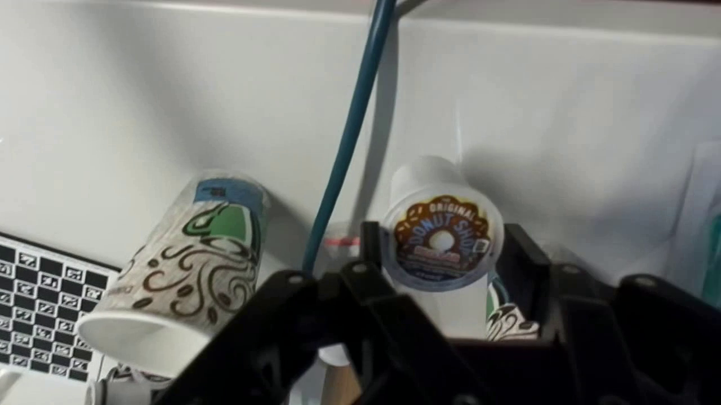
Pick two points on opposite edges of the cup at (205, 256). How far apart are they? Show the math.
Actual size: about 13.7 cm
Edge pixels: (122, 362), (261, 187)
Size in the image = sqrt((261 - 122)^2 + (362 - 187)^2) = 223 px
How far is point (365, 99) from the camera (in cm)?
19.8
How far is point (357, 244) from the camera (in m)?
0.317
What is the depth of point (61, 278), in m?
0.401
